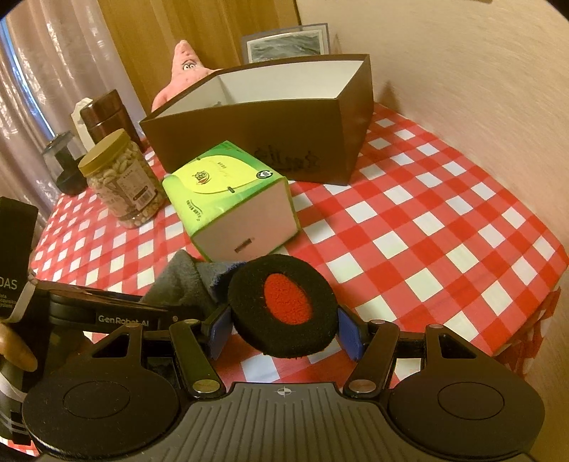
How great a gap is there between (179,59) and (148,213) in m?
0.446

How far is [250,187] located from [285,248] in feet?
0.276

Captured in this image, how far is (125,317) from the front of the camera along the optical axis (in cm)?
14.5

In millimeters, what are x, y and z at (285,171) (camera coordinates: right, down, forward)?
(4, -99, 344)

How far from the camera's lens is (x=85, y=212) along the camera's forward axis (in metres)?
0.468

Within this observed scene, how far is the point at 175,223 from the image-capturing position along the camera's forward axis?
0.355 m

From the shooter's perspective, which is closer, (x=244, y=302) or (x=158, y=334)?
(x=158, y=334)

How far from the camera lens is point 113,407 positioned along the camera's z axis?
43mm

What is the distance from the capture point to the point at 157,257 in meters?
0.322

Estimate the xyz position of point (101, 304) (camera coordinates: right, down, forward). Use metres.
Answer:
(-0.110, 0.035, 0.132)

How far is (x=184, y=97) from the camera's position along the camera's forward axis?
44.1 cm

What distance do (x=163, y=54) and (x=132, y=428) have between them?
78.4 cm

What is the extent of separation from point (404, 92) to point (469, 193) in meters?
0.240

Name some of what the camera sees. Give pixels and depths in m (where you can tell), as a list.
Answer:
- pink plush star [181,71]: 0.509 m
- cloth [185,281]
- open brown box [270,142]: 0.312 m

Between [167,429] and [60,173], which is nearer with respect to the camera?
[167,429]

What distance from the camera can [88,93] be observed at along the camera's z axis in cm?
103.0

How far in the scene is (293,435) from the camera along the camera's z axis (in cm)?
4.3

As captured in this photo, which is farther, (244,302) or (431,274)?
(431,274)
